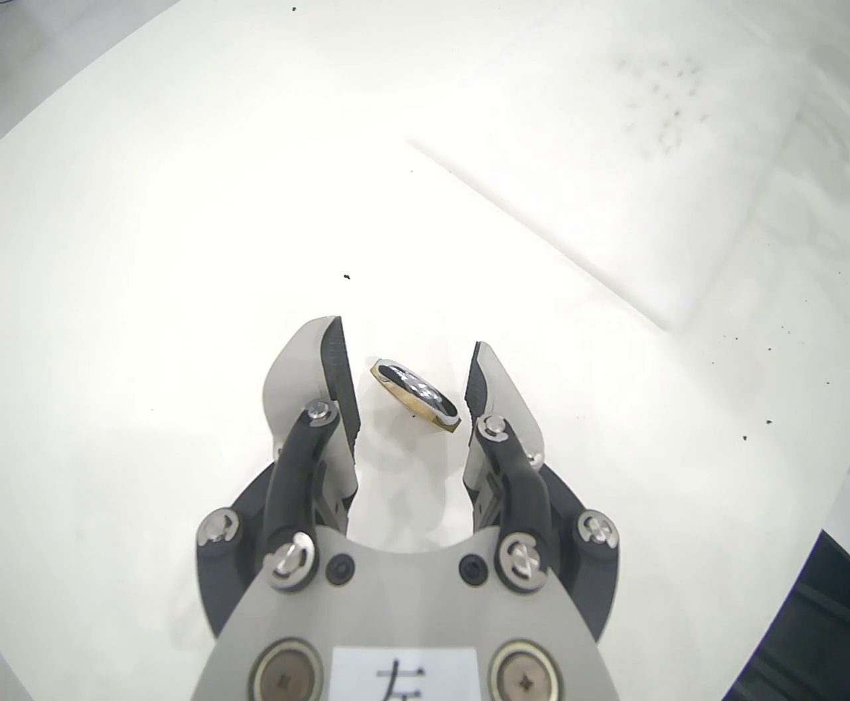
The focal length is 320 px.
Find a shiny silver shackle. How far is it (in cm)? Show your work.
Pixel: (419, 389)
Edges: (376, 361), (456, 427)
Apparent size = sqrt((456 - 376)^2 + (427 - 361)^2) = 104 px
True size ≈ 4.6 cm
Distance = focal length * true size / apparent size = 320 * 4.6 / 104 = 14.2 cm
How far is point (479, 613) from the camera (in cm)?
5.4
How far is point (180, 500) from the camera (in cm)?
15.5
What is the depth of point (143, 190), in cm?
18.9
